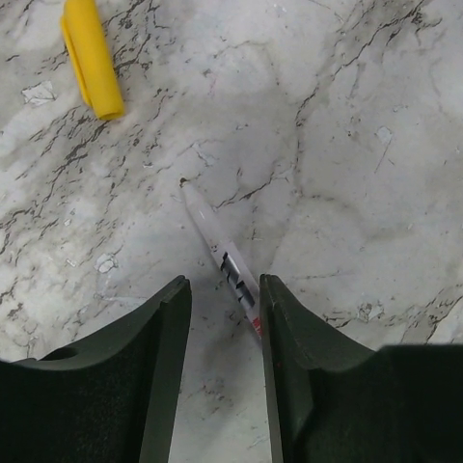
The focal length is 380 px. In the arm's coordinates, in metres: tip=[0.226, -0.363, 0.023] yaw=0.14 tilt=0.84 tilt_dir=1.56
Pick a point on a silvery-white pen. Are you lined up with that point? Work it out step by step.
Silvery-white pen: at (227, 258)
Where the gripper would land if it went straight down: (222, 281)
Offset right in the image ≈ 0.001 m
Offset up in the image ≈ 0.010 m
Image right, in the arm's axes = (cos(yaw), sin(yaw)) = (cos(0.14), sin(0.14)) = (0.990, 0.140)
Image up, in the arm's axes = (-sin(yaw), cos(yaw)) = (-0.140, 0.990)
Move = offset right * image right + offset up * image up = 0.001 * (0.990, 0.140) + 0.010 * (-0.140, 0.990) = (0.000, 0.010) m
Goal = tip + move = (0.226, -0.363) + (0.000, 0.010) = (0.226, -0.353) m
Distance to move = sqrt(0.000^2 + 0.010^2) = 0.010 m
Lined up (within 0.02 m)? 0.010 < 0.02, so yes
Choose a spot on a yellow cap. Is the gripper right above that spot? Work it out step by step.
Yellow cap: at (81, 26)
Where the gripper would land if it went straight down: (222, 281)
Offset right in the image ≈ -0.051 m
Offset up in the image ≈ 0.093 m
Image right, in the arm's axes = (cos(yaw), sin(yaw)) = (cos(0.14), sin(0.14)) = (0.990, 0.140)
Image up, in the arm's axes = (-sin(yaw), cos(yaw)) = (-0.140, 0.990)
Move = offset right * image right + offset up * image up = -0.051 * (0.990, 0.140) + 0.093 * (-0.140, 0.990) = (-0.064, 0.085) m
Goal = tip + move = (0.226, -0.363) + (-0.064, 0.085) = (0.162, -0.278) m
Distance to move = sqrt((-0.064)^2 + 0.085^2) = 0.106 m
Lined up (within 0.02 m)? 0.106 >= 0.02, so no
